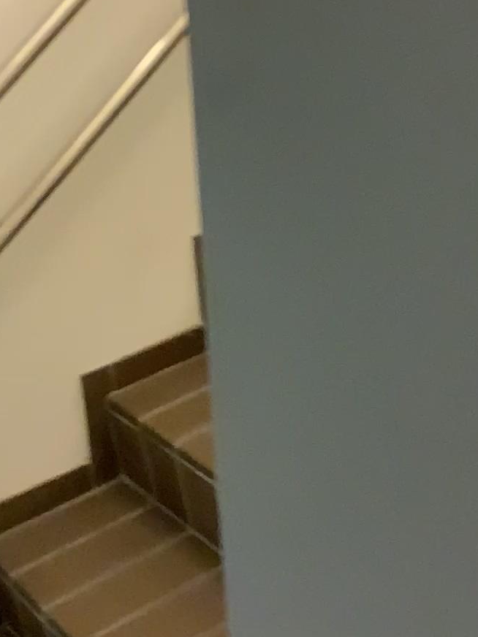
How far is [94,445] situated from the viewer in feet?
7.07

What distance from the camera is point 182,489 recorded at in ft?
6.58

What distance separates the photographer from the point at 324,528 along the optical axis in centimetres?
56

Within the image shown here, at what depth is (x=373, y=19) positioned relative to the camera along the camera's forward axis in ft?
1.41

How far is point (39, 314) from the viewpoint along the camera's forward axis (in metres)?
1.98

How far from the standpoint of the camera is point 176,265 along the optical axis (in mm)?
2140

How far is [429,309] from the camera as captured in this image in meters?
0.46

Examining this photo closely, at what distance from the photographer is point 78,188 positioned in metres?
1.95

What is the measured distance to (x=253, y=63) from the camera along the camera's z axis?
50cm

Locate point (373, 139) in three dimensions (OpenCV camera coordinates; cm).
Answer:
(5, -7, 45)
